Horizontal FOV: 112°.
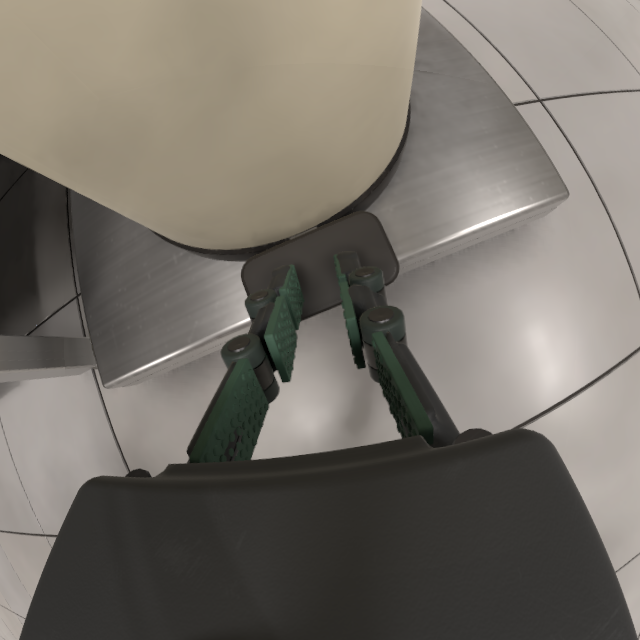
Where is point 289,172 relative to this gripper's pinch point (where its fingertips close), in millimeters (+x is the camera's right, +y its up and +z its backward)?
(-12, 50, 39)

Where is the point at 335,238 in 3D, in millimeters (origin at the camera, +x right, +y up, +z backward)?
(9, 49, -194)

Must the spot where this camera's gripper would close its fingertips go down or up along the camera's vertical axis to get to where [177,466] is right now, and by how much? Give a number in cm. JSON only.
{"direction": "down", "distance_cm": 4.4}

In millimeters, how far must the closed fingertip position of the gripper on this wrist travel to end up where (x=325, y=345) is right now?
140

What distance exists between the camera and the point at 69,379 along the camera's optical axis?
1.142 feet

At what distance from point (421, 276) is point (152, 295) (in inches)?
9.45

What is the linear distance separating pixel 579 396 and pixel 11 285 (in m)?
0.83

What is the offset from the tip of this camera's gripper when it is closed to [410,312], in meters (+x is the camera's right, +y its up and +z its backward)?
(0.085, -0.007, -0.125)

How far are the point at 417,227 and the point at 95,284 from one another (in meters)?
0.28

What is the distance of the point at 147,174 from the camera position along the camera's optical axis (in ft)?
0.33

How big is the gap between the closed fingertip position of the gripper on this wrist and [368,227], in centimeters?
5.6

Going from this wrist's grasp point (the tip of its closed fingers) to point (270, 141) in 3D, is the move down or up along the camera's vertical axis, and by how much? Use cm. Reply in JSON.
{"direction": "up", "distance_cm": 5.1}

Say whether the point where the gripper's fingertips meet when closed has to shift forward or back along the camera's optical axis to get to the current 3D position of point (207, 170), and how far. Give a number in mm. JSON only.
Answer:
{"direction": "back", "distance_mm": 61}

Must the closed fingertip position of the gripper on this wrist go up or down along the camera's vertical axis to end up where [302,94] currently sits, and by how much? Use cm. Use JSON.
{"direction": "up", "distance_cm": 6.0}

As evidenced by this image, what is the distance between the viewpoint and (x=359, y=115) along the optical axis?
0.390ft

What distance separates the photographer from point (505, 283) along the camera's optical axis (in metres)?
0.28

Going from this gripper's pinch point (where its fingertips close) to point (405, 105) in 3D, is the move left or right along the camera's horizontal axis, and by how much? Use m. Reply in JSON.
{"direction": "right", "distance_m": 0.051}

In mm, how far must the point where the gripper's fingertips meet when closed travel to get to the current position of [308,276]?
29

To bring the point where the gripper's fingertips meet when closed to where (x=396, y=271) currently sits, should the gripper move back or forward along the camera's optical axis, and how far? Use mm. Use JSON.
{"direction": "forward", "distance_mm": 20}

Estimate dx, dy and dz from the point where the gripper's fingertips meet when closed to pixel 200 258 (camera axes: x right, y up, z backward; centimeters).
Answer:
(-9.2, 3.4, -7.1)
